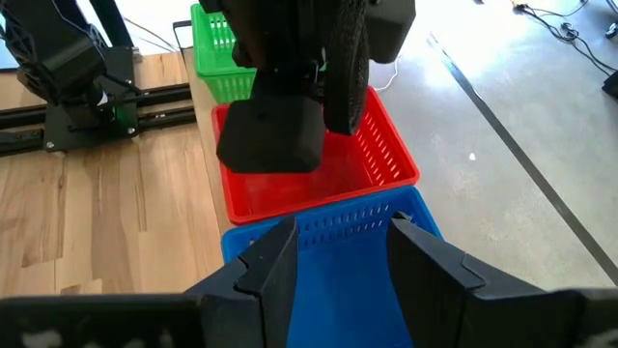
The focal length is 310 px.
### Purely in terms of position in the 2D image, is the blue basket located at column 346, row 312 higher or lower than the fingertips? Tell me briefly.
The blue basket located at column 346, row 312 is lower in the 2D image.

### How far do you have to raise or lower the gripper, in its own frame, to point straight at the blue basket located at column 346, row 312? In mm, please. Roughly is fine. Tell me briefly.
Go 140 mm down.

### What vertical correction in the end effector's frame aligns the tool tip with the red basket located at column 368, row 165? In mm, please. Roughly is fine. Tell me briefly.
It's 54 mm down in the gripper's frame.

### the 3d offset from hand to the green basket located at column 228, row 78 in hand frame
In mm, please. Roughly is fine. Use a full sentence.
The hand-frame displacement from the fingertips to the green basket located at column 228, row 78 is 106 mm left, 34 mm up and 255 mm forward.

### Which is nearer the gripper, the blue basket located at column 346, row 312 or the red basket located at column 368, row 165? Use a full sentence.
Of the red basket located at column 368, row 165 and the blue basket located at column 346, row 312, the fingers are closer to the blue basket.

